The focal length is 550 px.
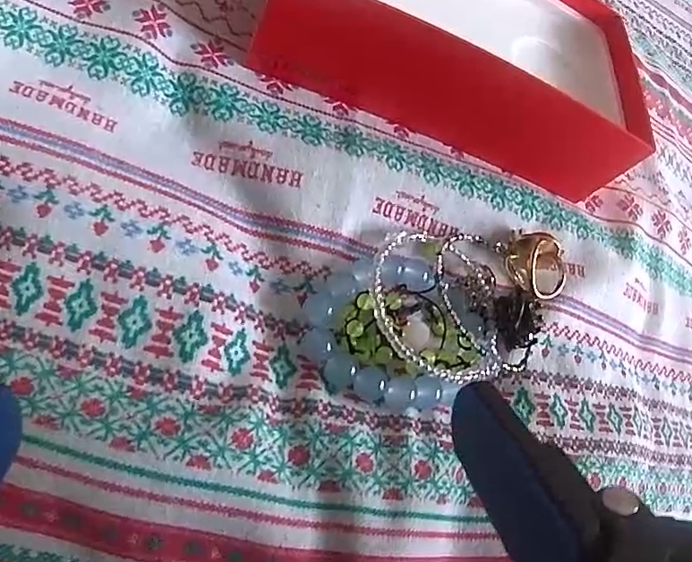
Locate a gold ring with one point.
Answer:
(534,263)

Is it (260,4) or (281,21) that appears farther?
(260,4)

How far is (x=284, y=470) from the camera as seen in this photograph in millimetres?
163

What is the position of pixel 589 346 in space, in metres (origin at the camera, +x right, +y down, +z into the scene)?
(0.115, 0.032, 0.240)

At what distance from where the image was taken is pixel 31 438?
13.2cm

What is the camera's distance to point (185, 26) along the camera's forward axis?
0.657ft

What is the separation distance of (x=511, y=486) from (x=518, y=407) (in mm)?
130

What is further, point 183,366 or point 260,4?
point 260,4

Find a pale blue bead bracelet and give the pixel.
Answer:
(350,372)

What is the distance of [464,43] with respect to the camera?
183 mm

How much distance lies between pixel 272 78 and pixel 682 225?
259 millimetres

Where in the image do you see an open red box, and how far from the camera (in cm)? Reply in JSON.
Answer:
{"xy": [398, 93], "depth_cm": 21.5}

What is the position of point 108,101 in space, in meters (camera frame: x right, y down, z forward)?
(-0.084, -0.065, 0.177)

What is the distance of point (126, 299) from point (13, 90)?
84 mm

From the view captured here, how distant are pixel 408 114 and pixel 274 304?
0.101 metres

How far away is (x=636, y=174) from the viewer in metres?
0.296

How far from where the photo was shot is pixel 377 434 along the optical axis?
0.597 ft

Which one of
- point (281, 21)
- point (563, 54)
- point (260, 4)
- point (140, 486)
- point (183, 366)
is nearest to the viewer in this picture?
point (140, 486)

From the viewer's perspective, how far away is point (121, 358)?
15.7cm

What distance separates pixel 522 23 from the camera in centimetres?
24.0
